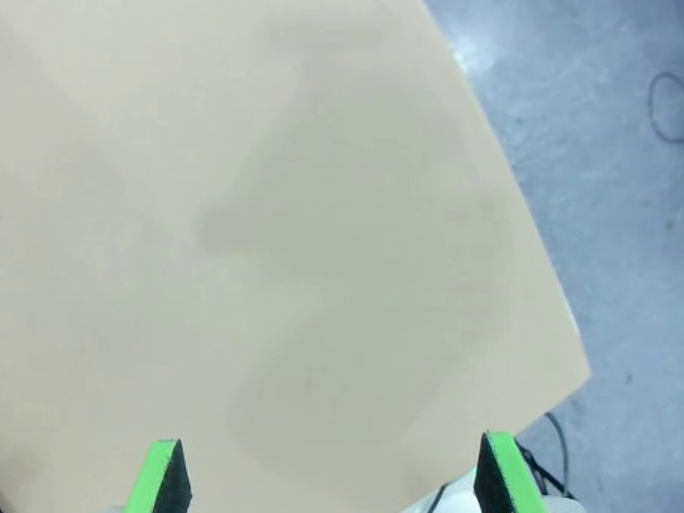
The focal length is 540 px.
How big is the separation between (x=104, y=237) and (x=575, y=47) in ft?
4.70

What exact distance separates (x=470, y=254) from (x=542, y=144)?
1.12m

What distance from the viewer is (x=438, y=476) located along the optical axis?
434 millimetres

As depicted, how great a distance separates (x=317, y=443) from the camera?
0.40 meters

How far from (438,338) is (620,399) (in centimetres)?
152.5

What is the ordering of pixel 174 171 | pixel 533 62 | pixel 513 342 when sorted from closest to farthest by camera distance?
pixel 174 171 < pixel 513 342 < pixel 533 62

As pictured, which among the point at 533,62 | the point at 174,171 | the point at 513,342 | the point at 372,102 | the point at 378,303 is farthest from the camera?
the point at 533,62

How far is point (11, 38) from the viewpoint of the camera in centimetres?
30.0

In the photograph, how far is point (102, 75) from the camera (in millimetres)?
322

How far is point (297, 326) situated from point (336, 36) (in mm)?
204

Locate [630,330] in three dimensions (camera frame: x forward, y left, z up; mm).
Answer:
(1565, -923, -224)

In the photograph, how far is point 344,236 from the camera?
37.9 cm

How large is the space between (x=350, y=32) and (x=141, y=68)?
5.60 inches

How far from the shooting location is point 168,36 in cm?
32.8

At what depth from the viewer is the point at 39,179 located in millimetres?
322

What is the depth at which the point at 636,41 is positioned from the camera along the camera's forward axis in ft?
4.63

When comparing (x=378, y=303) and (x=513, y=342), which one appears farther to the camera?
(x=513, y=342)

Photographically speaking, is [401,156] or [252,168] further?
[401,156]

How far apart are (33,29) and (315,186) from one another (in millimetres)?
225

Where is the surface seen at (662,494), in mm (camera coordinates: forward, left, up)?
(1779, -1298, -927)

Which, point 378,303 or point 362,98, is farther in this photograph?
point 378,303

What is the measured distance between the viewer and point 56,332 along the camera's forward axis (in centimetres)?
34.1

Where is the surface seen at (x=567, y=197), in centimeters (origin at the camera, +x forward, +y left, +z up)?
(143.1, -62.8, 17.1)
